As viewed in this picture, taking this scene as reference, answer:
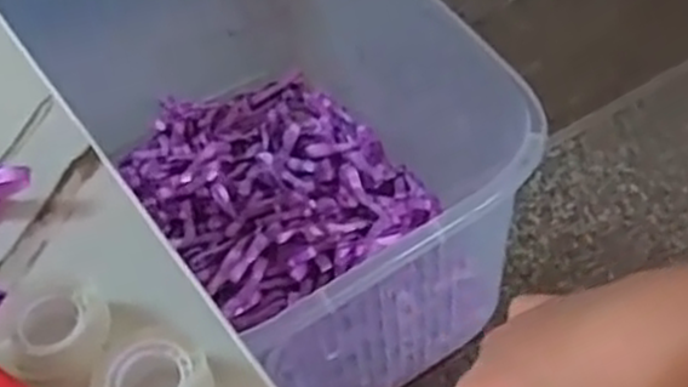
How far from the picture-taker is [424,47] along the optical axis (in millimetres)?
1037

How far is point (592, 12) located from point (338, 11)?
0.762m

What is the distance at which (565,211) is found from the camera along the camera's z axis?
135.8cm

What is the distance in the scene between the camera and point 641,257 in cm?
131.1

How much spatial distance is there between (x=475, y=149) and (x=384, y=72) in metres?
0.140

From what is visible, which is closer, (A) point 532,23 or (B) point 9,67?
(B) point 9,67

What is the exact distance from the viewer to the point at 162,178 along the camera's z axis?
3.133 feet

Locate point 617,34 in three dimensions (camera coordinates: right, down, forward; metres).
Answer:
(0.483, -0.281, 1.616)

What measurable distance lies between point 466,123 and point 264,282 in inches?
13.13

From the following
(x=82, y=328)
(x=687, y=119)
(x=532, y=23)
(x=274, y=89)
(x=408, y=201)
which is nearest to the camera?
(x=82, y=328)

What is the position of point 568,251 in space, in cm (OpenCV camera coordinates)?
(32.4, 8.4, 131.9)

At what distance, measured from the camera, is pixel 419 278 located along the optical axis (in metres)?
0.828

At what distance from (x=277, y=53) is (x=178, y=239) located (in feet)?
2.987

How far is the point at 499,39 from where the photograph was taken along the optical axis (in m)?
1.654

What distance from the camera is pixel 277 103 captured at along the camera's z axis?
104.7 centimetres

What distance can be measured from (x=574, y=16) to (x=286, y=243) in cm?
100.4

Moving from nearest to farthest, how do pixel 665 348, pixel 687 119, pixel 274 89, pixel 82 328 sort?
pixel 665 348, pixel 82 328, pixel 274 89, pixel 687 119

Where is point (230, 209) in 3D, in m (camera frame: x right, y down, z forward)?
(-0.111, 0.015, 0.914)

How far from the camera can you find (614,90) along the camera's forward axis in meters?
1.518

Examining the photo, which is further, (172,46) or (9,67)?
(172,46)

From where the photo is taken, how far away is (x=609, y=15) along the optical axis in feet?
5.449

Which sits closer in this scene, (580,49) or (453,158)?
(453,158)

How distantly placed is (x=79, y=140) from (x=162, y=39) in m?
1.290
